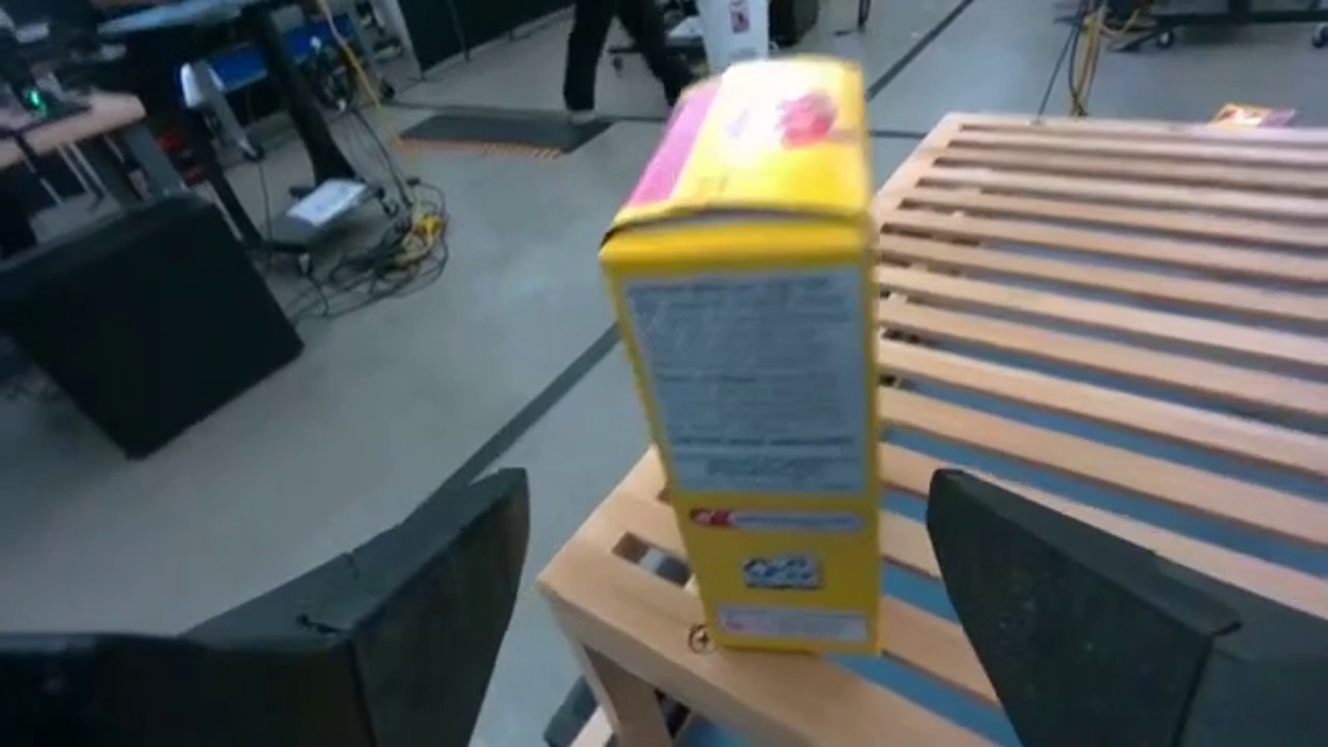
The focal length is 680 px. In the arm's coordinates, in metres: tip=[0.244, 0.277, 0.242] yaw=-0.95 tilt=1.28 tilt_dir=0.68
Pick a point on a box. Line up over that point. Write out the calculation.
Box: at (758, 353)
Where the gripper would land: (783, 738)
Gap right in the picture ≈ 0.009 m (as if seen from straight overhead; perspective puts the point's pixel left of the landing spot)
Gap up in the picture ≈ 0.017 m
Picture right, in the arm's axes = (cos(yaw), sin(yaw)) = (cos(-0.95), sin(-0.95)) = (0.582, -0.813)
Picture up, in the arm's axes = (-sin(yaw), cos(yaw)) = (0.813, 0.582)
Move = gap right · picture right + gap up · picture up = 0.009 · (0.582, -0.813) + 0.017 · (0.813, 0.582) = (0.019, 0.003) m
New position = tip + move = (0.244, 0.277) + (0.019, 0.003) = (0.263, 0.280) m
Distance to move = √(0.019² + 0.003²) = 0.019 m
Lined up before the move (within 0.02 m)? 0.019 < 0.02, so yes
